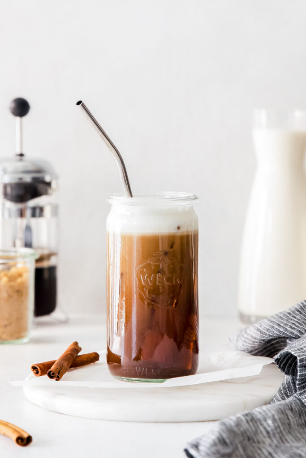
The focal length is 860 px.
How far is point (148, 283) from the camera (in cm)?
59.2
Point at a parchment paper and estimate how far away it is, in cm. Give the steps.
Pixel: (203, 376)
Edge pixels: (12, 383), (272, 361)
Apparent size = √((272 − 12)² + (383 − 361)²) = 261 px
Physical size ≈ 18.6 cm
Depth = focal length × physical size / apparent size = 860 × 18.6 / 261 = 61.3 cm
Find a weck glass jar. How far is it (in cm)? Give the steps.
Pixel: (152, 287)
Edge pixels: (152, 380), (153, 193)
Apparent size = √((153 − 152)² + (380 − 193)²) = 187 px
Physical size ≈ 12.9 cm
Depth = focal length × physical size / apparent size = 860 × 12.9 / 187 = 59.3 cm
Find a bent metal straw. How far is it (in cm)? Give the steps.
Pixel: (111, 148)
Edge pixels: (81, 100), (131, 196)
Apparent size = √((131 − 81)² + (196 − 100)²) = 108 px
Physical size ≈ 7.7 cm
Depth = focal length × physical size / apparent size = 860 × 7.7 / 108 = 61.3 cm
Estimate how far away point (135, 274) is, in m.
0.595
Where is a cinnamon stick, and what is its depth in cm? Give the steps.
Pixel: (75, 363)
Edge pixels: (31, 369), (98, 357)
Apparent size = √((98 − 31)² + (369 − 357)²) = 68 px
Physical size ≈ 5.1 cm
Depth = focal length × physical size / apparent size = 860 × 5.1 / 68 = 64.5 cm
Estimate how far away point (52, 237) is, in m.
0.845
